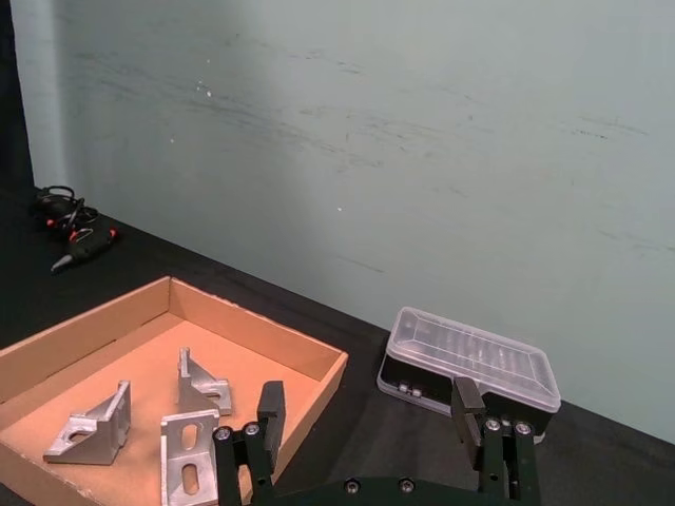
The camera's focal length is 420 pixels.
Operator: Tell me whether pixel (554,249) is closer to the camera than pixel (311,350).
Robot: Nope
Operator: Find any angle irons. Give the pixel, then the depth in cm.
Robot: (200,382), 33.3 centimetres
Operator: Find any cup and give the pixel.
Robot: Not in this picture
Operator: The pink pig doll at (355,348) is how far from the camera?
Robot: Not found
Operator: which is deeper the box at (316,370) or pixel (280,200)
Robot: Pixel (280,200)
